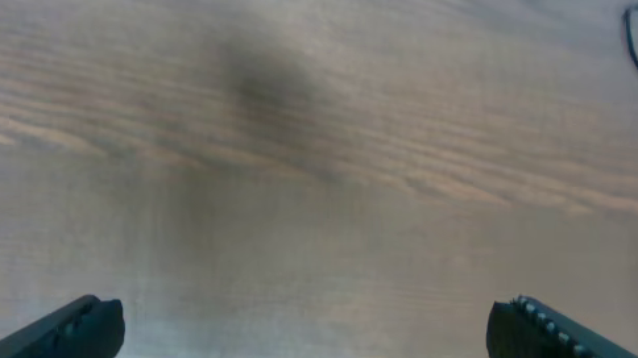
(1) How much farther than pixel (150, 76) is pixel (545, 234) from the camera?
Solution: Approx. 5.6 centimetres
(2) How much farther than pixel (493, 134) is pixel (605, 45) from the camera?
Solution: Approx. 8.2 centimetres
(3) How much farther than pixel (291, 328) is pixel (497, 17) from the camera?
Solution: Approx. 15.0 centimetres
